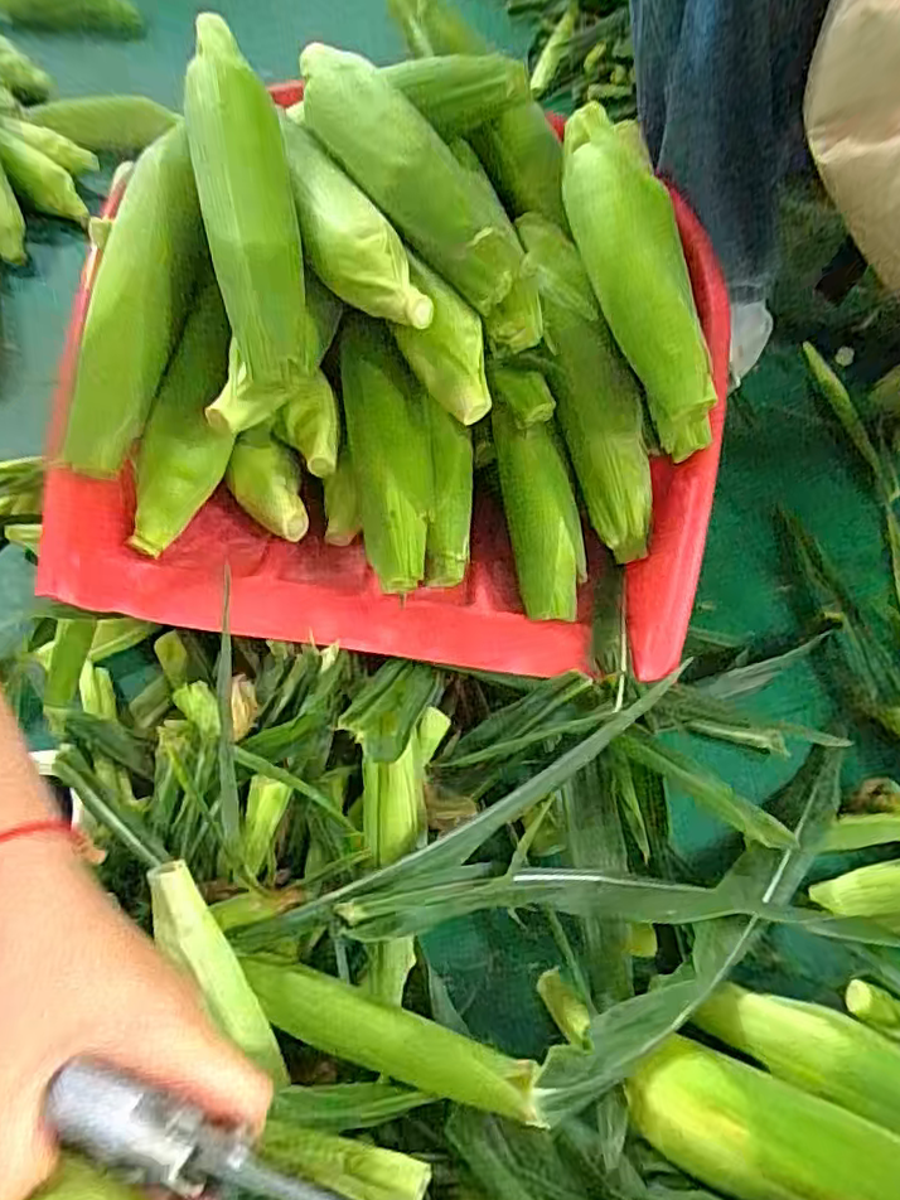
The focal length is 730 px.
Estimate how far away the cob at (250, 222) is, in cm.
43.7
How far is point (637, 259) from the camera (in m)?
0.459
